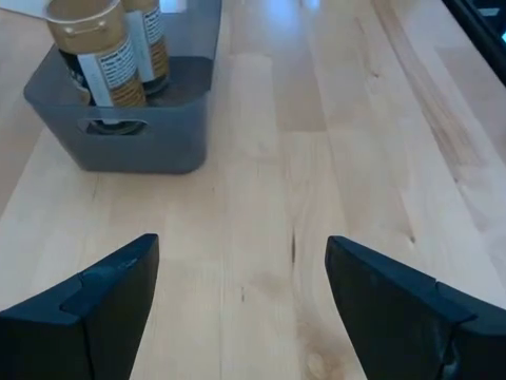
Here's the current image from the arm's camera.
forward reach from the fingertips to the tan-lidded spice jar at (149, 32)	24.4 centimeters
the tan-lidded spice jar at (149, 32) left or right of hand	Left
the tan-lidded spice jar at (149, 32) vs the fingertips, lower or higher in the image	Higher
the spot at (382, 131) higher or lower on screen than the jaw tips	Higher
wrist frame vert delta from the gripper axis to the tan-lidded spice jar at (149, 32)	Up by 8.8 centimeters
